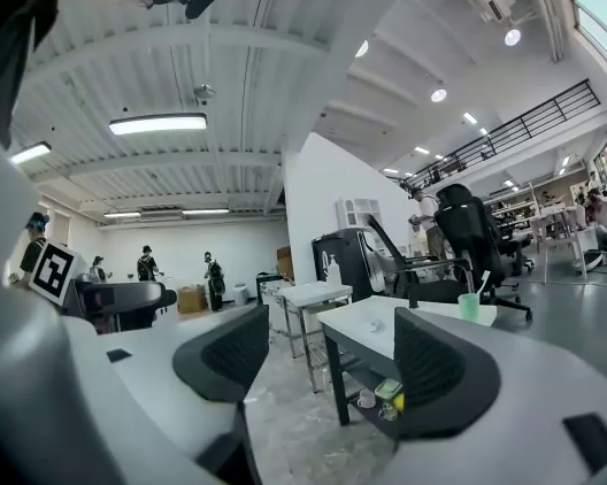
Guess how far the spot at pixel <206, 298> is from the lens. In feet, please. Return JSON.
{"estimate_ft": 15.7}
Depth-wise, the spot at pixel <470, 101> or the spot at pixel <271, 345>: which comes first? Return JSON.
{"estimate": "spot at pixel <271, 345>"}
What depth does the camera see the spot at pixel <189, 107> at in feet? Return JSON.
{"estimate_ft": 5.0}
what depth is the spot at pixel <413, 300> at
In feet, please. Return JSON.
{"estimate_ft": 2.2}
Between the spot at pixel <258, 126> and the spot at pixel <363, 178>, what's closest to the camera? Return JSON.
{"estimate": "spot at pixel <258, 126>"}
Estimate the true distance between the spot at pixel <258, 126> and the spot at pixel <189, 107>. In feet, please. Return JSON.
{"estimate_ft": 3.0}
